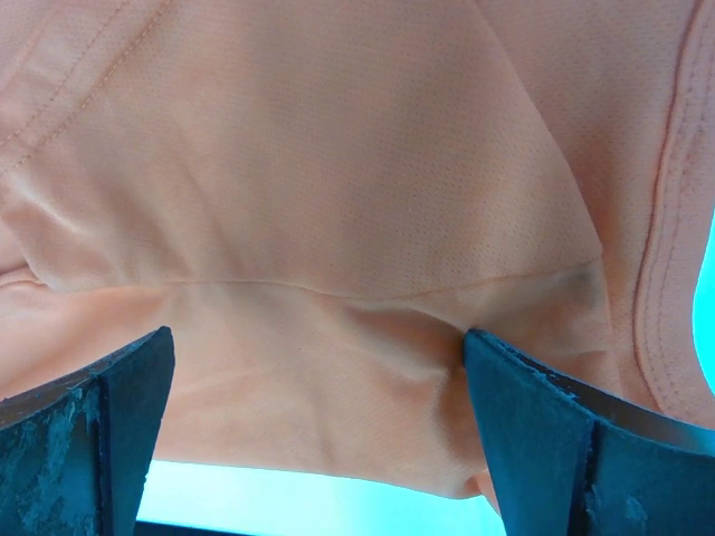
Depth estimate for the spot at (46, 404), please.
Options: 1.6 in | 0.4 in | 0.8 in | 3.3 in
3.3 in
With the spot at (587, 323) as zero, what's the depth of the spot at (221, 461)?
Options: 10.1 in | 3.1 in | 5.6 in
3.1 in
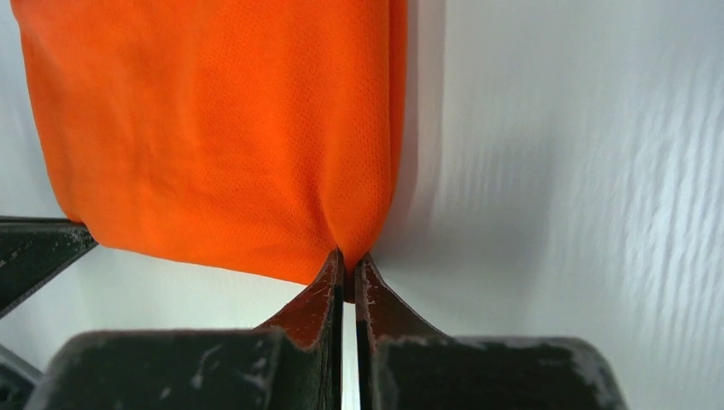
Depth estimate for the spot at (553, 267), please.
Options: 7.2 in | 4.5 in
4.5 in
With the spot at (384, 144) as zero, what's the depth of the spot at (74, 235)?
Options: 9.0 in | 4.4 in | 37.4 in | 18.3 in
4.4 in
